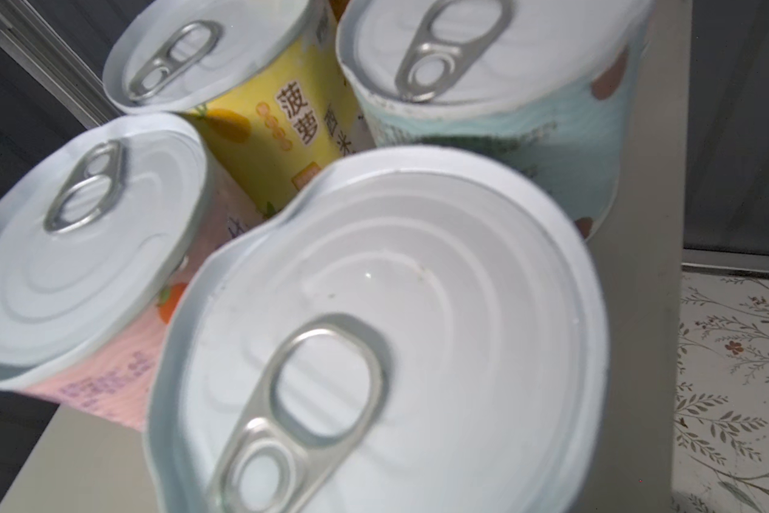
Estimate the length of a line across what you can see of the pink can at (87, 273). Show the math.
Physical span ≈ 7.2 cm
Opposite edges: (20, 392), (178, 117)
Apparent span = sqrt((178 - 20)^2 + (392 - 117)^2) = 317 px
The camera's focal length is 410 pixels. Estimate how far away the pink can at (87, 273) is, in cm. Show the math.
Depth = focal length * physical span / apparent span = 410 * 7.2 / 317 = 9.3 cm
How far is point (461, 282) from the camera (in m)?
0.066
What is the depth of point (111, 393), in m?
0.095
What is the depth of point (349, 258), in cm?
7.5
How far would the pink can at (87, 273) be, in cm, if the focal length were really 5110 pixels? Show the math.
Depth = focal length * physical span / apparent span = 5110 * 7.2 / 317 = 116.1 cm
